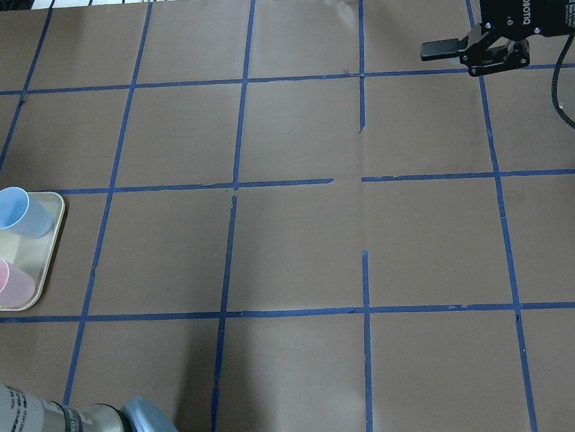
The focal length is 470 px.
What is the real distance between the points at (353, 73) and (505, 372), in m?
0.627
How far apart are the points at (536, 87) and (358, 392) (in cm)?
66.7
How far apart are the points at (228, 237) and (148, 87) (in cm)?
39.0
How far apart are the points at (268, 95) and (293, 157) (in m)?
0.161
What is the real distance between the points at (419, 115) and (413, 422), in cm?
54.7
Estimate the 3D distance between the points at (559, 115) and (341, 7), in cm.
51.8
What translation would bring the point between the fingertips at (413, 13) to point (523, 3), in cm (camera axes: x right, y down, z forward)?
9.0, 0.6, -4.2
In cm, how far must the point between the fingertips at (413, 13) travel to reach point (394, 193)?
44.9
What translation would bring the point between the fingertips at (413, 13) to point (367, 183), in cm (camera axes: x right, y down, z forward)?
-3.3, 15.9, 42.5
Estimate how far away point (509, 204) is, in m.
0.847
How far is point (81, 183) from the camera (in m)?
0.911
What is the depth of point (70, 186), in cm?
90.9
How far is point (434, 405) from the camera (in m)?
0.717
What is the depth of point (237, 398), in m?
0.740
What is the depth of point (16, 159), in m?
0.943
